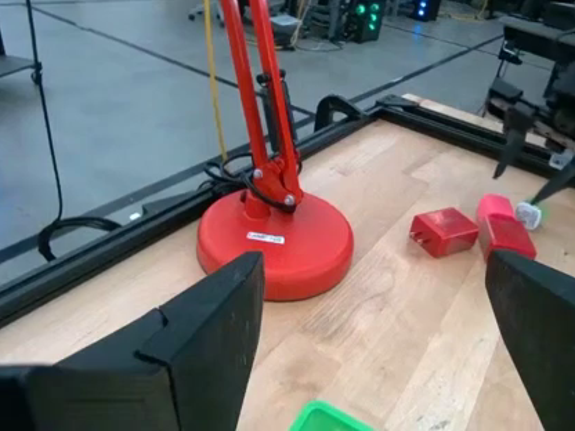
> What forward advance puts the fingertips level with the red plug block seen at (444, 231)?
0.312m
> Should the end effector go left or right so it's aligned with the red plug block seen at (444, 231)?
Right
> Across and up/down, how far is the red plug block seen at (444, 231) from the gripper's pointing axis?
Right by 0.101m; down by 0.140m
